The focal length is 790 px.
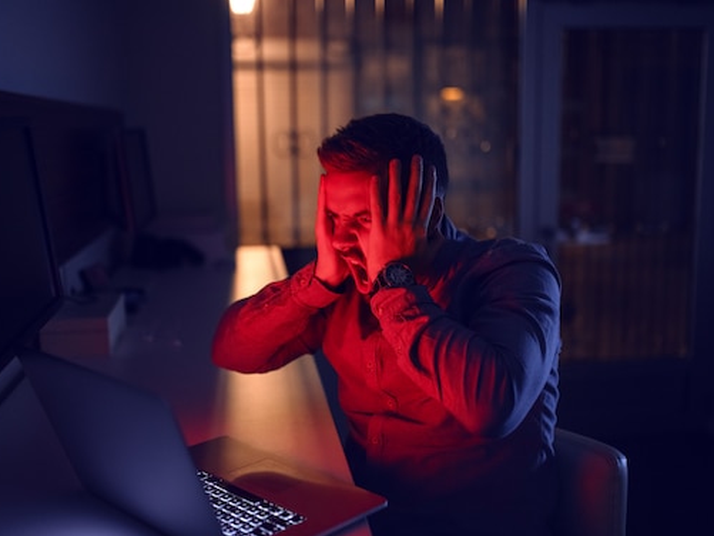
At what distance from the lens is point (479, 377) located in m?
1.24

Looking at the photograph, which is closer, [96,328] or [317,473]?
[317,473]

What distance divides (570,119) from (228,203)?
6.00ft

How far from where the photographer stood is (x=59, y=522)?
1.15 m

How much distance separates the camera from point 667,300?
4.26 metres

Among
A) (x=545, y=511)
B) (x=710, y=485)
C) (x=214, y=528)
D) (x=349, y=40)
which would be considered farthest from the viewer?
(x=349, y=40)

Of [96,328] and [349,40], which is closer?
[96,328]

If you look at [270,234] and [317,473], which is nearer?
[317,473]

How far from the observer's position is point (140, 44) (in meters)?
3.94

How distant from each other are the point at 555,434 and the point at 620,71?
119 inches

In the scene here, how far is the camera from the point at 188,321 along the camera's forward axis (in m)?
2.35

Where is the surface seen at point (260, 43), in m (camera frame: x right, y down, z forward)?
(-0.51, -1.17, 4.12)

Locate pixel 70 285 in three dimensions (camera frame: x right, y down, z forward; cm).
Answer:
(-85, 5, 235)

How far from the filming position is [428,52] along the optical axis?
4196mm

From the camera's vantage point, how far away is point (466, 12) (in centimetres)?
417

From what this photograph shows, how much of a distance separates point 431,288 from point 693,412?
3.21m

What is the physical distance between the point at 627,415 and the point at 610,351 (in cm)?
35

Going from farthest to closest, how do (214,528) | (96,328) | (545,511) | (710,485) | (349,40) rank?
(349,40) → (710,485) → (96,328) → (545,511) → (214,528)

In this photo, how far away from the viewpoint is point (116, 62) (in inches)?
145

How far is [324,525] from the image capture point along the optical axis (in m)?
1.09

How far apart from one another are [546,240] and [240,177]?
1662 mm

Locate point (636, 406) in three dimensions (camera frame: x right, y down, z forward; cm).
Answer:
(148, 74, 419)

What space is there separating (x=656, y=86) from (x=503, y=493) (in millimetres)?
3231
